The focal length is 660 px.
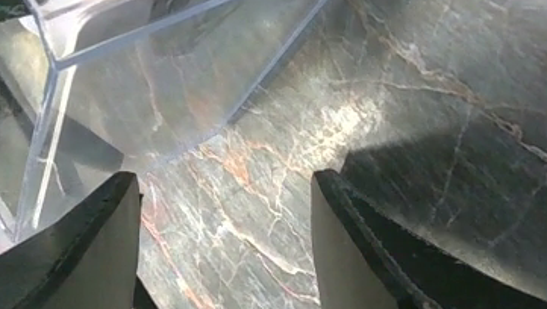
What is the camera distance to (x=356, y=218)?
11.0 cm

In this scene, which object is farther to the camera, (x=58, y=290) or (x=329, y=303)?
(x=329, y=303)

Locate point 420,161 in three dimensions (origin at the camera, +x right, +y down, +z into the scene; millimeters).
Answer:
(28, 1, 130)

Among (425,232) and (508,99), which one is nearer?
(508,99)

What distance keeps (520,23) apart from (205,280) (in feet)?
0.55

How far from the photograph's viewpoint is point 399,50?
0.396ft

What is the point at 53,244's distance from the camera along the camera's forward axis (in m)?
0.10

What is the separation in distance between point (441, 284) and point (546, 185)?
0.120 feet

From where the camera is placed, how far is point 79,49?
88 mm

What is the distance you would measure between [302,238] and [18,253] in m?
0.10

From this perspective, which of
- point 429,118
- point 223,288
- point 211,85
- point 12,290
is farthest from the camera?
point 223,288

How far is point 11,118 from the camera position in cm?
35.5

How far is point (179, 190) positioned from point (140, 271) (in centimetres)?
8.6

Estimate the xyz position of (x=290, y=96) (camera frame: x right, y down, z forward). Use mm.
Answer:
(4, -14, 152)

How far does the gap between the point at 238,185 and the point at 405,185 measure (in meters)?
0.07

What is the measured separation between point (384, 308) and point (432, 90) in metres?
0.05

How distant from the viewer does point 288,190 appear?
0.558 feet

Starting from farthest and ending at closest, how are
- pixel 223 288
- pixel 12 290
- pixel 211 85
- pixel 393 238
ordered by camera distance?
pixel 223 288, pixel 211 85, pixel 393 238, pixel 12 290

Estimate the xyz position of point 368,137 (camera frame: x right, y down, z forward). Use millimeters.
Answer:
(20, -4, 138)

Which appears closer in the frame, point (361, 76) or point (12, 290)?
point (12, 290)

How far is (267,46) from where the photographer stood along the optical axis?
139 mm

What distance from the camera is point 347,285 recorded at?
4.09 inches

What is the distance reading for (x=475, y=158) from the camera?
0.390 ft
